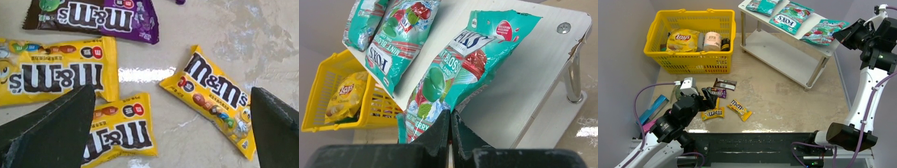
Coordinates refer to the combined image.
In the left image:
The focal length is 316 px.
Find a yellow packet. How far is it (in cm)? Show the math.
Location: (217, 100)
Opposite edges: (207, 118), (237, 85)
Size in pixels = sqrt((237 - 207)^2 + (118 - 85)^2) = 45 px
True size: about 4.9 cm
Depth = focal length * true size / size in pixels = 316 * 4.9 / 45 = 34.4 cm
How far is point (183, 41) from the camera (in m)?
0.36
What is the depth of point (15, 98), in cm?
26.4
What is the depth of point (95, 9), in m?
0.31
